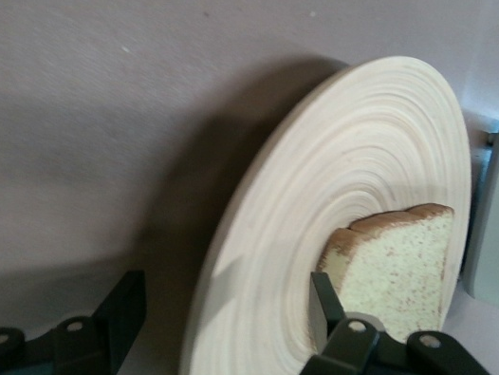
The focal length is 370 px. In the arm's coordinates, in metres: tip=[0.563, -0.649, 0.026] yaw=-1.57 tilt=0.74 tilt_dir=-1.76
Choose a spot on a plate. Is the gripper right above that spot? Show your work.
Plate: at (351, 147)
Going straight down, the gripper lands at: (226, 300)
Offset right in the picture ≈ 0.101 m
Offset up in the picture ≈ 0.055 m
Picture right, in the arm's axes = (cos(yaw), sin(yaw)) = (cos(-1.57), sin(-1.57)) = (0.001, -1.000)
Picture up, in the arm's axes = (-sin(yaw), cos(yaw)) = (1.000, 0.001)
Move = offset right × picture right + offset up × picture up = 0.101 × (0.001, -1.000) + 0.055 × (1.000, 0.001) = (0.055, -0.101) m
Target = tip + move = (0.563, -0.649) + (0.055, -0.101) = (0.618, -0.750) m
Distance to move = √(0.055² + (-0.101)²) = 0.115 m
Lined up (within 0.02 m)? 0.115 ≥ 0.02, so no
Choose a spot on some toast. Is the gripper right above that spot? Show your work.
Toast: at (393, 272)
Going straight down, the gripper lands at: (226, 300)
Offset right in the picture ≈ 0.146 m
Offset up in the picture ≈ -0.041 m (measured in the arm's xy plane; from this camera angle, the point appears above the landing spot)
Picture right, in the arm's axes = (cos(yaw), sin(yaw)) = (cos(-1.57), sin(-1.57)) = (0.001, -1.000)
Picture up, in the arm's axes = (-sin(yaw), cos(yaw)) = (1.000, 0.001)
Move = offset right × picture right + offset up × picture up = 0.146 × (0.001, -1.000) + (-0.041) × (1.000, 0.001) = (-0.041, -0.146) m
Target = tip + move = (0.563, -0.649) + (-0.041, -0.146) = (0.522, -0.795) m
Distance to move = √((-0.041)² + (-0.146)²) = 0.152 m
Lined up (within 0.02 m)? 0.152 ≥ 0.02, so no
